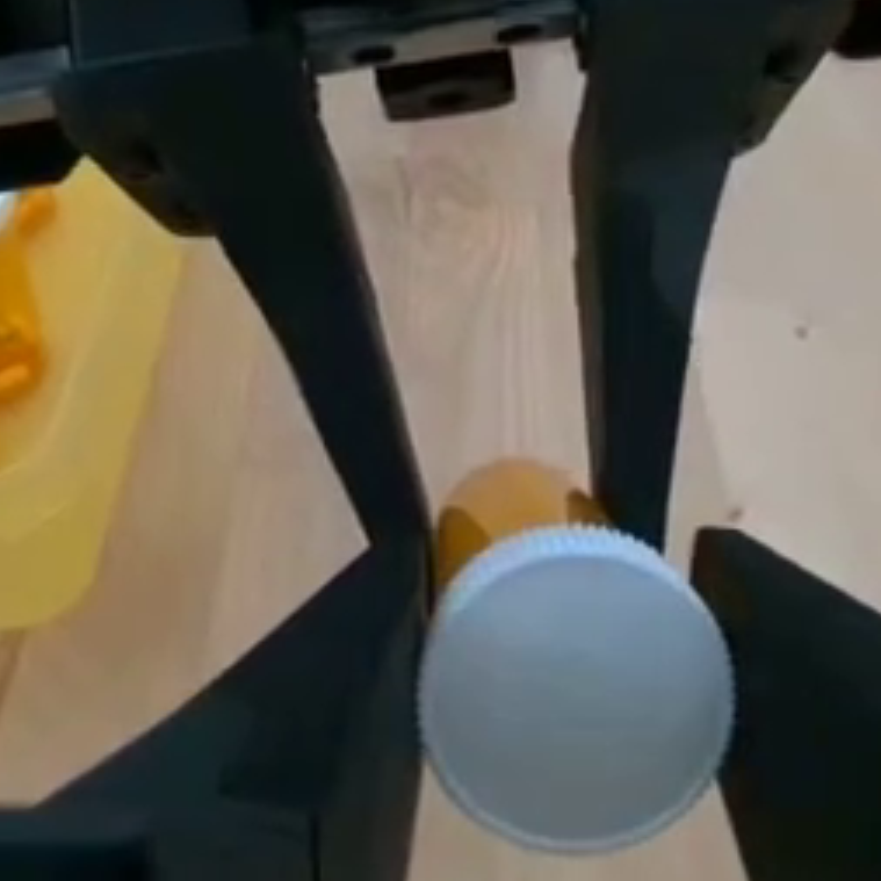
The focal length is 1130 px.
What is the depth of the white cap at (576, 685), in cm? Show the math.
Physical size ≈ 2.6 cm
Edges: (576, 531), (576, 851)
Size in pixels = 851 - 531 = 320 px
Distance from the camera = focal length × physical size / size in pixels = 1130 × 2.6 / 320 = 9.2 cm
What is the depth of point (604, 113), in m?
0.135
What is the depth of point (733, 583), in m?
0.093
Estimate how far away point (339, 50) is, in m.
0.149
